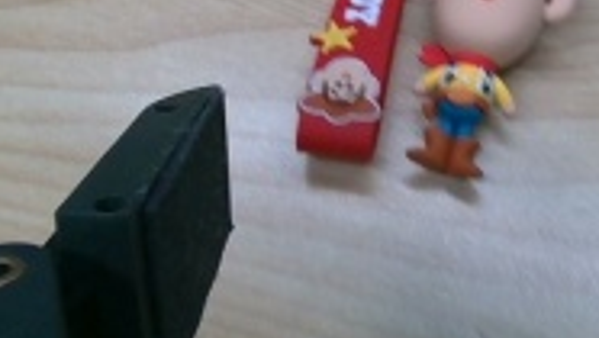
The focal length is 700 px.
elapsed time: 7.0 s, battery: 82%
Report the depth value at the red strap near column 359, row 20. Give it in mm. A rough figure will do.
~162 mm
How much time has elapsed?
The elapsed time is 7.0 s.
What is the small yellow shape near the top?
A star decoration
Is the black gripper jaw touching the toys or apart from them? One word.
Apart
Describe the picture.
A black gripper part is at the left over a pale wood-grain surface, with a red strap bearing a star and a cartoon face beside a small cartoon figure.
